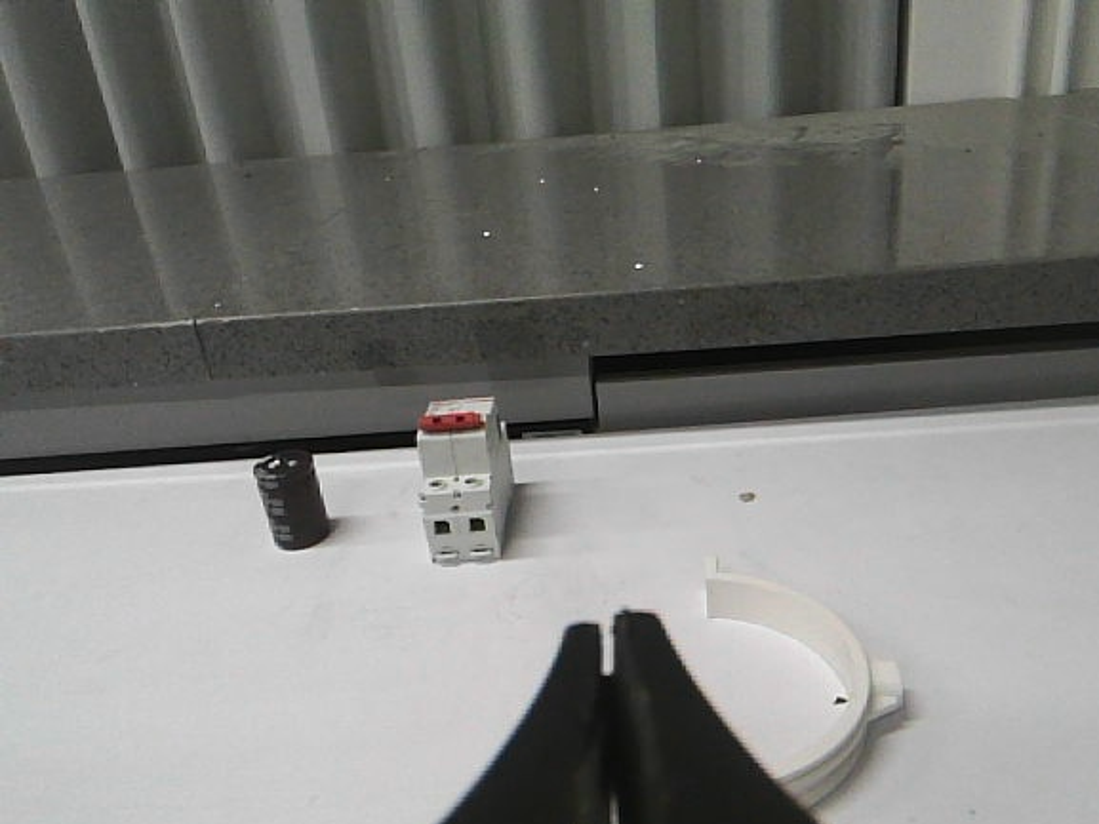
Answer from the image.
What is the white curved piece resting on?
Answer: The white curved piece is on the white tabletop.
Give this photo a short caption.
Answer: Gripper over small parts on a white surface
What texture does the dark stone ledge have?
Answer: Speckled and glossy
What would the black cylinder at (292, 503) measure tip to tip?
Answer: It's 5.4 centimetres long.
